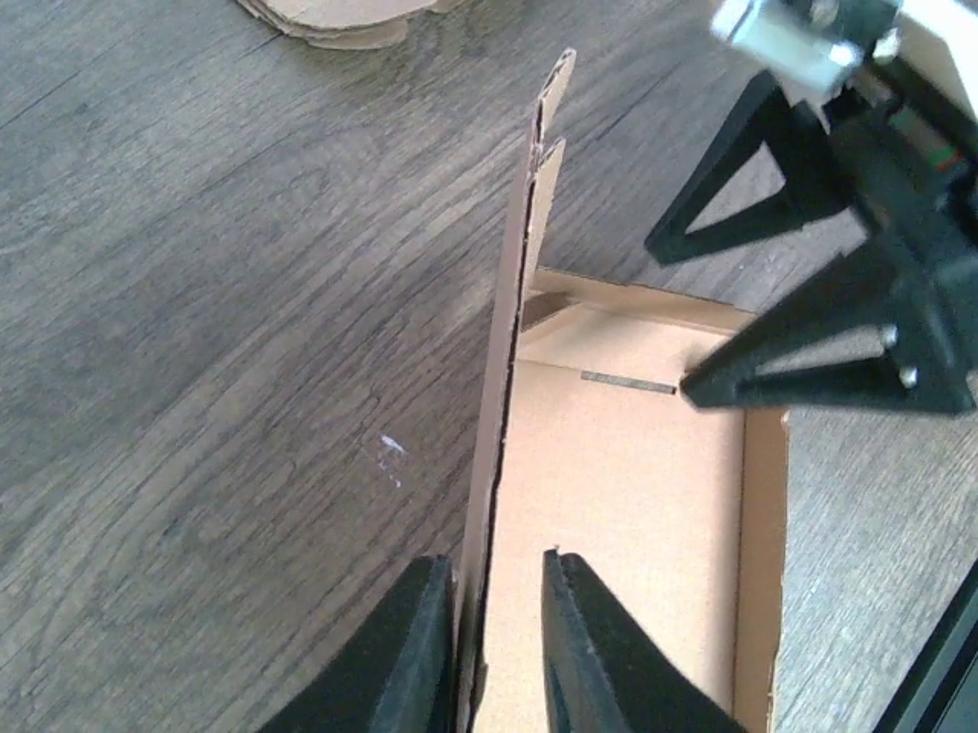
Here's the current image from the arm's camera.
Let me know the depth of the cardboard located at (327,23). Give it in centimeters. Leave out the unit.
27.1
Let me know the depth of the box located at (599,464). Give it in centimeters. Leave out the unit.
28.0
What would it take, sideways and vertically, for the arm to point at the cardboard located at (327,23) (centimeters)?
left by 7.7, then up by 10.2
Determine the left-right offset of the box located at (599,464) from the fingertips. Give it in centimeters.
right by 4.8
